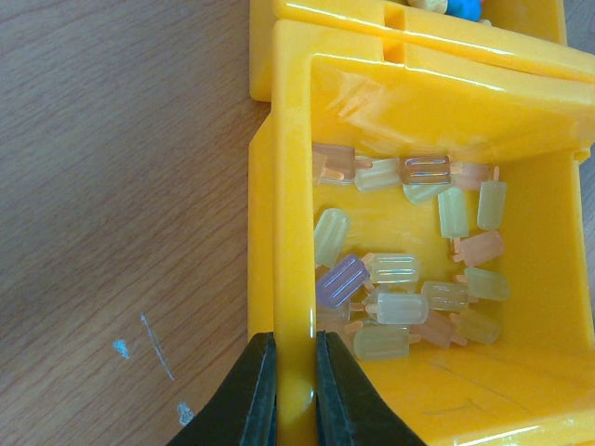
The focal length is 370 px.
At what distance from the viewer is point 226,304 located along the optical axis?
157mm

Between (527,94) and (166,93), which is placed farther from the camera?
(166,93)

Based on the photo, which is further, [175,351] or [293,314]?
[175,351]

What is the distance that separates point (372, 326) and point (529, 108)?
11.0 centimetres

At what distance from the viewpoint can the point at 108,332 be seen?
0.14 meters

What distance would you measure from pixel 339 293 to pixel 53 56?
153 mm

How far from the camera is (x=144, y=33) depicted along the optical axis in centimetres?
15.6

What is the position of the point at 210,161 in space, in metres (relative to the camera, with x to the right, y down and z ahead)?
(-0.037, -0.028, 0.161)

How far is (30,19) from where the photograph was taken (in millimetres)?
142

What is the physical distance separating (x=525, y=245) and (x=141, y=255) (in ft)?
0.62

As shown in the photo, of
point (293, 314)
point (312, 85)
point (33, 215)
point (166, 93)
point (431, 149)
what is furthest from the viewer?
point (431, 149)

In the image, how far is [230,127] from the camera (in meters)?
0.17

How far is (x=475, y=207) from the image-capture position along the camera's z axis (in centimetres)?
19.9

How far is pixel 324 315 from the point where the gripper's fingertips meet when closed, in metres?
0.07

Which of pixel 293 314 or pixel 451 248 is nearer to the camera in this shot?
pixel 293 314

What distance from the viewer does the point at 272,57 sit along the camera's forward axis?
0.10 m

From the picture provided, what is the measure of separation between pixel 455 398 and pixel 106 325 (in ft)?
0.44

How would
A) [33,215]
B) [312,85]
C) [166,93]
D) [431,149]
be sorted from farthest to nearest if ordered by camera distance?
[431,149], [166,93], [33,215], [312,85]

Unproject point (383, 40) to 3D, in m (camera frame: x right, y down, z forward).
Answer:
(0.027, -0.055, 0.107)

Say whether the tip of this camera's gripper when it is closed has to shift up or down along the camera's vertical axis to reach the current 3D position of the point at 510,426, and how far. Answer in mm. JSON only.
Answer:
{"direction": "down", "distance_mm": 30}

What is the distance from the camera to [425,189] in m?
0.19

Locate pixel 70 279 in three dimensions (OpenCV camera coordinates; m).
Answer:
(-0.086, 0.021, 0.138)

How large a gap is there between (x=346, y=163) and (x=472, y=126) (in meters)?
0.06

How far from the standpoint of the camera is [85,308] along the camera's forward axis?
0.14m

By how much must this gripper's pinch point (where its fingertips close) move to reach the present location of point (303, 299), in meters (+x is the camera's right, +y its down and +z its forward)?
(0.002, -0.016, -0.008)

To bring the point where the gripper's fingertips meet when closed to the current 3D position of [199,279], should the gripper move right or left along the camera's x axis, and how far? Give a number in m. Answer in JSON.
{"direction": "left", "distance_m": 0.041}
